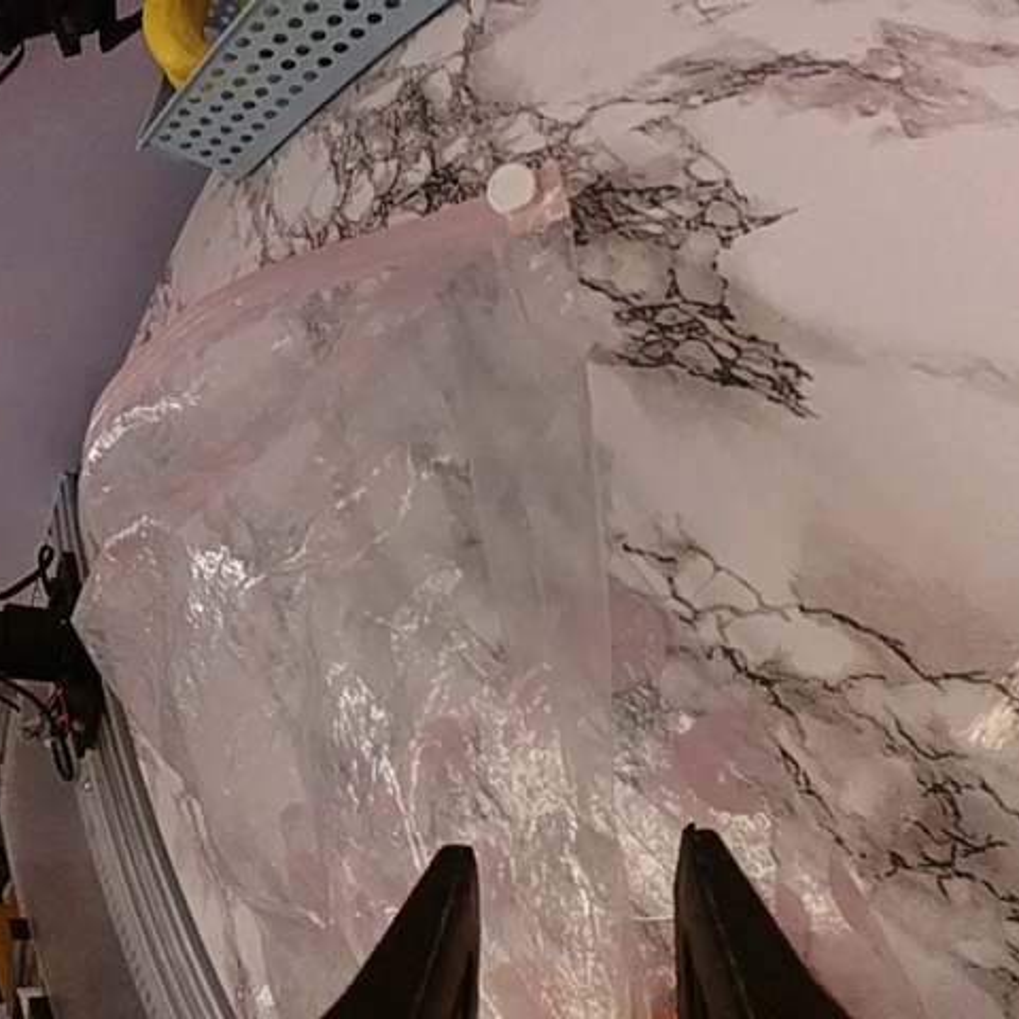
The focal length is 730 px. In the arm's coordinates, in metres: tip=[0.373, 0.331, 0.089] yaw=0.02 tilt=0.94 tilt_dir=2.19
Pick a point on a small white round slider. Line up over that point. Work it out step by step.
Small white round slider: at (514, 185)
Where the gripper would land: (780, 801)
Gap right in the image: about -0.050 m
Gap up in the image: about 0.170 m
Image right, in the arm's axes = (cos(yaw), sin(yaw)) = (cos(0.02), sin(0.02)) = (1.000, 0.020)
Image up, in the arm's axes = (-sin(yaw), cos(yaw)) = (-0.020, 1.000)
Move = gap right * image right + gap up * image up = -0.050 * (1.000, 0.020) + 0.170 * (-0.020, 1.000) = (-0.053, 0.169) m
Target = tip + move = (0.373, 0.331) + (-0.053, 0.169) = (0.320, 0.500) m
Distance to move = sqrt((-0.053)^2 + 0.169^2) = 0.177 m
Lined up before moving (within 0.02 m)? 0.177 >= 0.02, so no
